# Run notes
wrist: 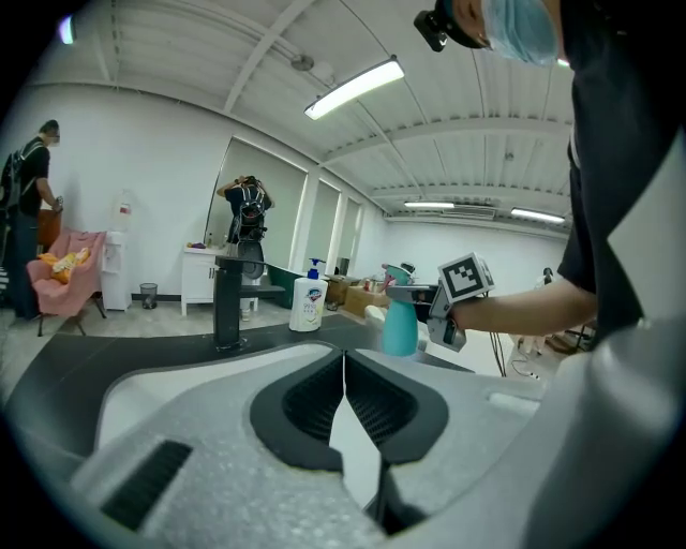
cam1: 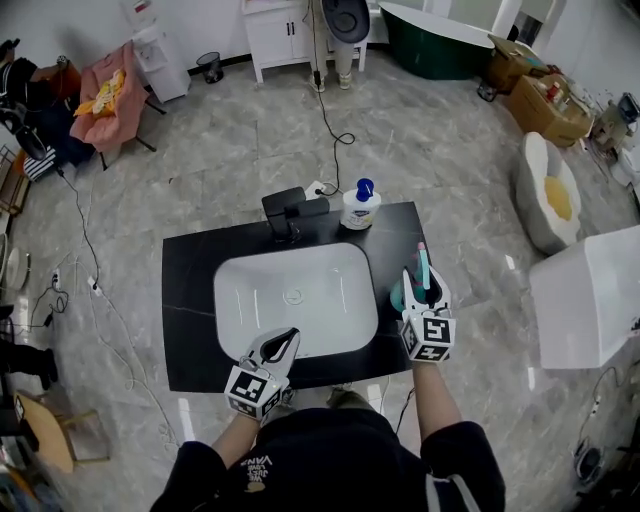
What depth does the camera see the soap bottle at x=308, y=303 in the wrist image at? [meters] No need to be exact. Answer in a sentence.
The picture puts the soap bottle at x=308, y=303 in the wrist image at a depth of 0.41 m.
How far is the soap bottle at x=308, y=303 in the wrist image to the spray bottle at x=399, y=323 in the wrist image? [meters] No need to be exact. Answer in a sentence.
Measured point to point, the soap bottle at x=308, y=303 in the wrist image and the spray bottle at x=399, y=323 in the wrist image are 0.23 m apart.
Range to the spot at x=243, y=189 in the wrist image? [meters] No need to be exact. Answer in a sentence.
The spot at x=243, y=189 in the wrist image lies at roughly 1.52 m from the camera.
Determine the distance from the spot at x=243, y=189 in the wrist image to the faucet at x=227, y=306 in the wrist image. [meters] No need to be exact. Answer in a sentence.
The Euclidean distance from the spot at x=243, y=189 in the wrist image to the faucet at x=227, y=306 in the wrist image measures 1.82 m.
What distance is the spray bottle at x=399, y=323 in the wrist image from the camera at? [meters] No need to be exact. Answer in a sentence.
The spray bottle at x=399, y=323 in the wrist image lies at roughly 0.32 m from the camera.
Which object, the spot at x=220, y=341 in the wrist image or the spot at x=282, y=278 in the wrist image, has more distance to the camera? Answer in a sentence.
Comparing the spot at x=282, y=278 in the wrist image and the spot at x=220, y=341 in the wrist image, the more distant object is the spot at x=282, y=278 in the wrist image.
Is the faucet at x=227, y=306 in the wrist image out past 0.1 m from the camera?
yep
